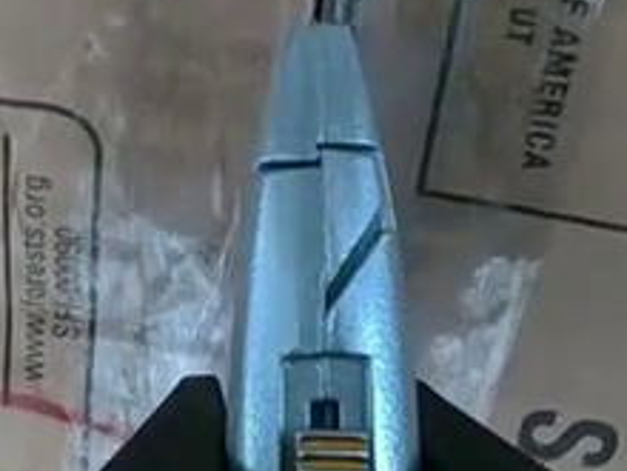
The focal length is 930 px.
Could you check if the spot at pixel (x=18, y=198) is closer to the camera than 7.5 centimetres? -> no
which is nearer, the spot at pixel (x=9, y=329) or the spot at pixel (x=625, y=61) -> the spot at pixel (x=625, y=61)
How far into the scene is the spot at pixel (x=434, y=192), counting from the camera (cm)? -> approximately 12.9 centimetres
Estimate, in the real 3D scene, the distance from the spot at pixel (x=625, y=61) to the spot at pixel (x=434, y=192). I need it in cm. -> approximately 2.9 centimetres
